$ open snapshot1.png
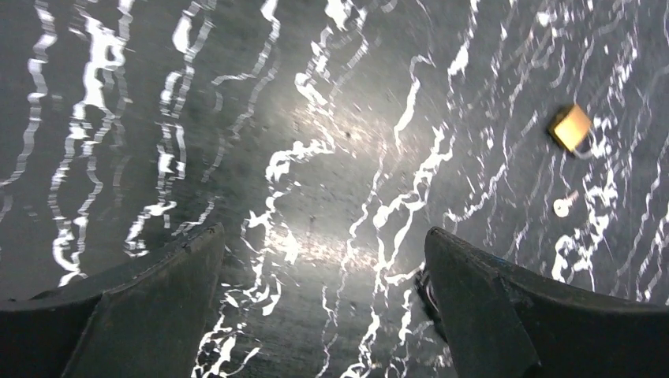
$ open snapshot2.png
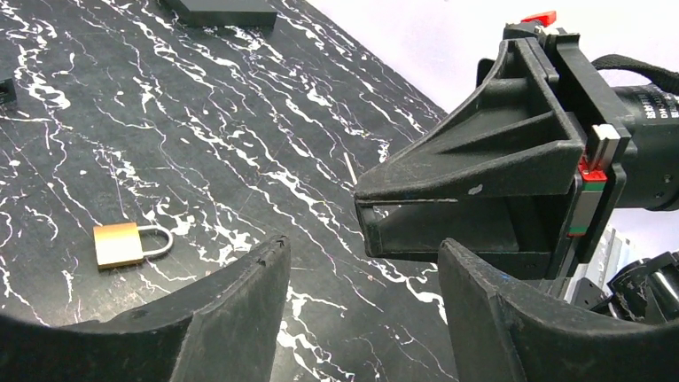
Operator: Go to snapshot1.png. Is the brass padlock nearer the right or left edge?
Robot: right
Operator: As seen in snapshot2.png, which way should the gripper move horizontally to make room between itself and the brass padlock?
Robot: right
